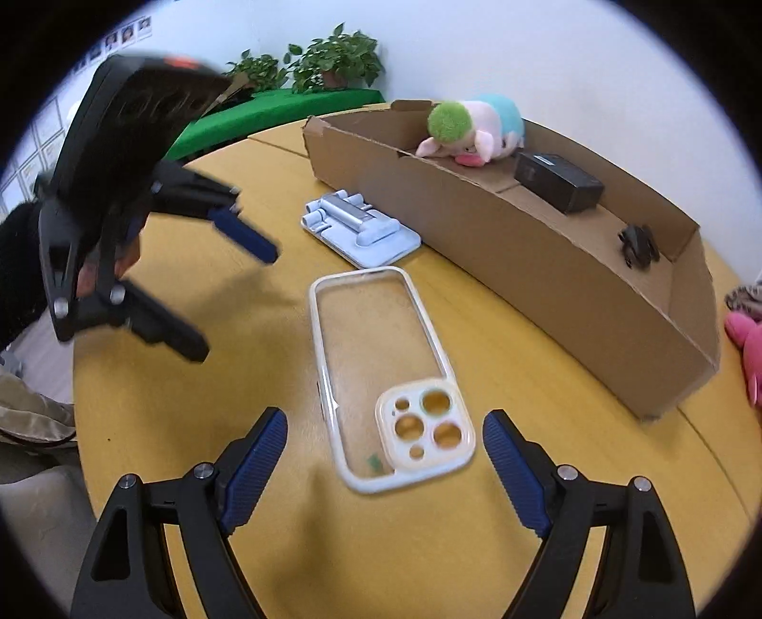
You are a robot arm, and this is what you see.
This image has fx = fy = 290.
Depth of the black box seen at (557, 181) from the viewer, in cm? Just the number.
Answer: 28.5
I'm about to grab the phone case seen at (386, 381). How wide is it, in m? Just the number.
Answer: 0.080
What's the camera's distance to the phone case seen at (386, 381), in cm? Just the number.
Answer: 17.1
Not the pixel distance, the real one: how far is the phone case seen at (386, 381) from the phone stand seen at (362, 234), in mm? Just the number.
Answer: 119
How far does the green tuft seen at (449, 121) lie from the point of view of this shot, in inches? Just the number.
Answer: 11.4
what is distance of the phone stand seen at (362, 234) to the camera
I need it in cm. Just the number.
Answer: 22.2
